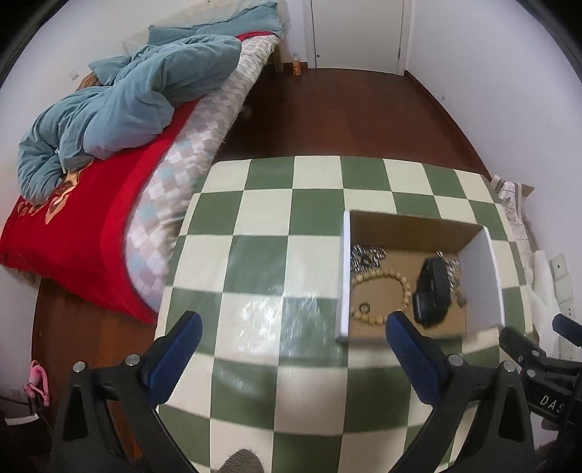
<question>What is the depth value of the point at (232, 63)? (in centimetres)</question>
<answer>Looks like 42.7 cm.</answer>
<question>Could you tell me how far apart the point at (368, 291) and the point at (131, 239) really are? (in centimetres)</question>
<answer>They're about 35.2 cm apart.</answer>
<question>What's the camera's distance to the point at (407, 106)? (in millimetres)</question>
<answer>Around 1215 mm.</answer>
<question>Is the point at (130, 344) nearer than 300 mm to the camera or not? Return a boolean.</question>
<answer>False</answer>
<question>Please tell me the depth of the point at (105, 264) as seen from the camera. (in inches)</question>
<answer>Somewhere near 10.8 in.</answer>
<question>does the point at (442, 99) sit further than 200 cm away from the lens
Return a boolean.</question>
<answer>False</answer>
